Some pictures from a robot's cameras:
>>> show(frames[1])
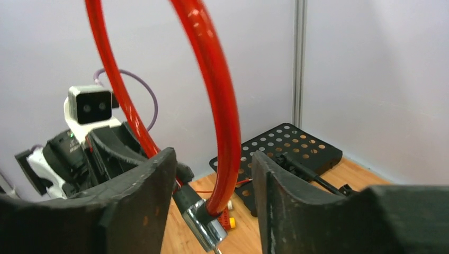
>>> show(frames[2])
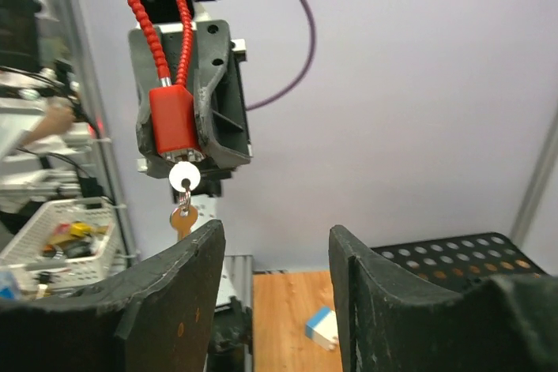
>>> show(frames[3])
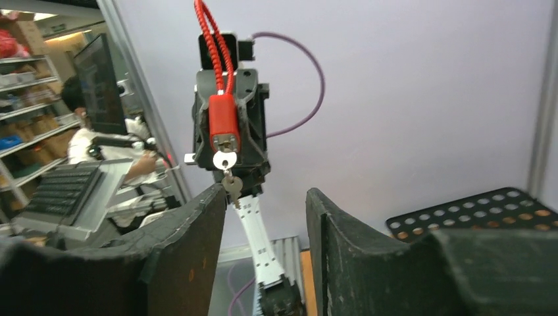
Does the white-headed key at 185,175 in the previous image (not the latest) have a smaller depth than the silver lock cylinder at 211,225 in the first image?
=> Yes.
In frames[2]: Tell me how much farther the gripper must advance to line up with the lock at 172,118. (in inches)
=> Approximately 1.5 in.
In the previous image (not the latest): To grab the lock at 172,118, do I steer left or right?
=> Left.
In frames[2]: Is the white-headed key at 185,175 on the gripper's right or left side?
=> Left.
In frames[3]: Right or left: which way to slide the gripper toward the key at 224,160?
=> Left.
